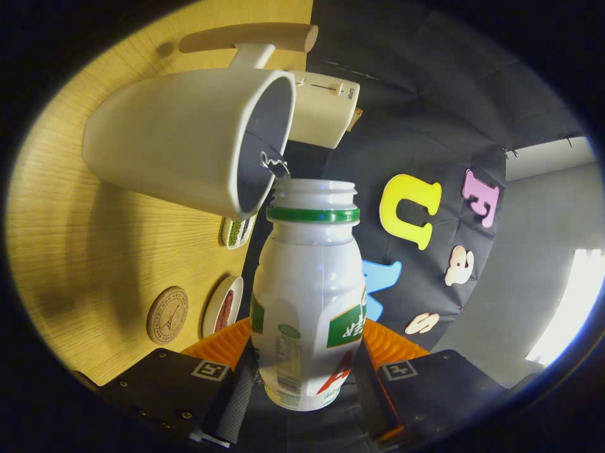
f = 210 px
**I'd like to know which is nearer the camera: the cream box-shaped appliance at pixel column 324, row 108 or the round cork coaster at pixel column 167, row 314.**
That's the round cork coaster.

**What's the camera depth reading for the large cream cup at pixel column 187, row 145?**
Estimated at 6.1 centimetres.

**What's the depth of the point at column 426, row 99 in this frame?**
87.1 centimetres or so.

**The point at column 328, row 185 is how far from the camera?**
About 7.6 centimetres from the camera.

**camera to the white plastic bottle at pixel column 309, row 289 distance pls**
About 7.4 centimetres from the camera.

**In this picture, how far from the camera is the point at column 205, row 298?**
Maybe 33.7 centimetres.

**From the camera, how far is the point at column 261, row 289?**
That's 8.3 centimetres.

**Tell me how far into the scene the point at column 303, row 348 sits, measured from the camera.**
The depth is 7.6 centimetres.

